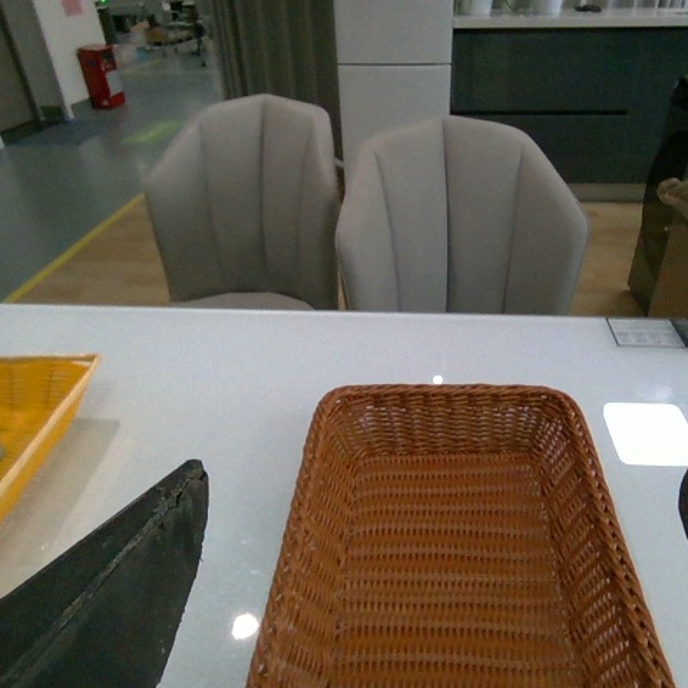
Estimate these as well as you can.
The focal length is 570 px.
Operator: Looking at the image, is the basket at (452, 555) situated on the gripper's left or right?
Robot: Pretty sure it's right.
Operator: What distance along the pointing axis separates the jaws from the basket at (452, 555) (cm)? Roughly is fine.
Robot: Looks like 24 centimetres.
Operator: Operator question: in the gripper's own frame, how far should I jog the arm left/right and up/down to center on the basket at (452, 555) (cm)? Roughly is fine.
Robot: It's 4 centimetres to the right and 30 centimetres down.
